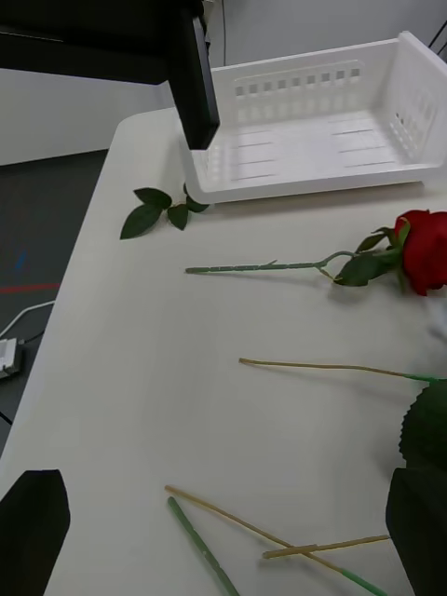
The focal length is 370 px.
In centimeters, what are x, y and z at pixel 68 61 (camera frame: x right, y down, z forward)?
(-7.1, -11.2, 17.1)

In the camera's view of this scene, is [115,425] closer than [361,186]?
Yes

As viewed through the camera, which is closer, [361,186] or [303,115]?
[361,186]

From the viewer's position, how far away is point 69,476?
324 mm

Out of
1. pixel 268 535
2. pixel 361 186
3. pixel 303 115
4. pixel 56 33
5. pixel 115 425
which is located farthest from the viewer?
pixel 303 115

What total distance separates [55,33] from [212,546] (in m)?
0.331

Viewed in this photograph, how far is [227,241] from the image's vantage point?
19.78 inches

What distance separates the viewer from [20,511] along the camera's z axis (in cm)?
7.9

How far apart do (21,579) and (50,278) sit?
6.106 feet

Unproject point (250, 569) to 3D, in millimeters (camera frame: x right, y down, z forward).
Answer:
(23, 194, 260)

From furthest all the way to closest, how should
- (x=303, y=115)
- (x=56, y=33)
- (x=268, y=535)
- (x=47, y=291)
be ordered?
(x=47, y=291)
(x=303, y=115)
(x=268, y=535)
(x=56, y=33)

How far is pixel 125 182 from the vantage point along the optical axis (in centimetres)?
65.1

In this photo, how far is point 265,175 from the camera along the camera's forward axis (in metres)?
0.585

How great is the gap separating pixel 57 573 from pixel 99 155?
2.709 metres

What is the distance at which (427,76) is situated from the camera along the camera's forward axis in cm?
50.3

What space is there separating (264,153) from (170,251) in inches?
10.42

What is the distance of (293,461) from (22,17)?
0.330 metres

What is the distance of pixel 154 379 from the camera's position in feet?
1.234

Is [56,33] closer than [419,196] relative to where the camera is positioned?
Yes

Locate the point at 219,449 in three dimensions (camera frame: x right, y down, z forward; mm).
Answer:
(1, 132, 320)

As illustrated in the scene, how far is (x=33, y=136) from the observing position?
8.067 ft

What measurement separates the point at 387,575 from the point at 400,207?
42.2 cm

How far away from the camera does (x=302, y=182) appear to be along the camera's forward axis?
1.649 ft
